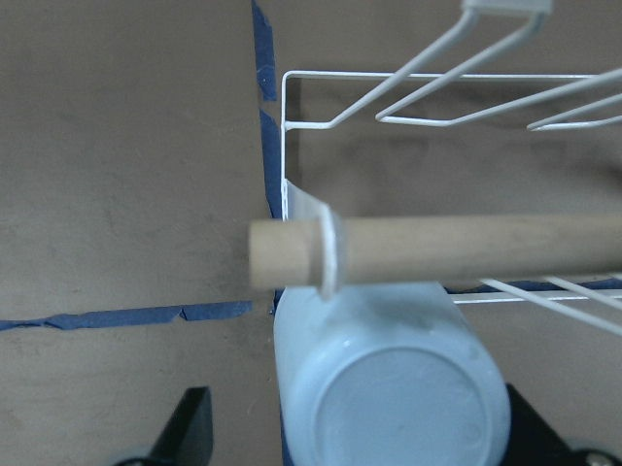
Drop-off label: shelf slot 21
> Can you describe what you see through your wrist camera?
A pale blue cup is upside down near a white wire rack with a wooden rod across it, on a brownish-grey surface marked with strips of tape.
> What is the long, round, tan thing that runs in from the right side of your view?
It is a wooden rod.
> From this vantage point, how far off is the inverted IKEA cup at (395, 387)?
around 10.3 centimeters
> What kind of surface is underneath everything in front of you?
A plain brownish-grey surface
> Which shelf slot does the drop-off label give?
The label gives shelf slot 21.
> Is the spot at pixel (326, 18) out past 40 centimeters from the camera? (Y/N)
N
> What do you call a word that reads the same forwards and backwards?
A word like that is called a palindrome.
